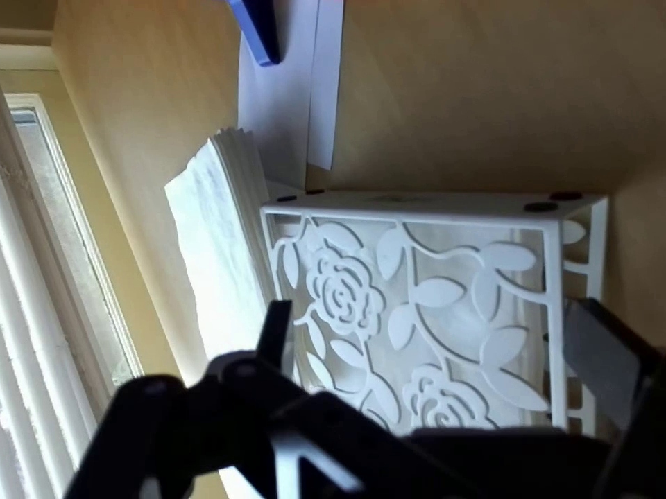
Q1. What distance separates the spot at (230, 252) from the camera? I need it in cm. No need to be exact. Tell me briefly.
A1. Roughly 33 cm.

Q2. What depth does the camera see the spot at (610, 196) at? I need it in cm. No need to be exact. Tell me briefly.
A2. Estimated at 19 cm.

Q3. Find the depth of the spot at (263, 376). I need it in cm. No need to be exact. Tell me briefly.
A3. Depth: 11 cm.

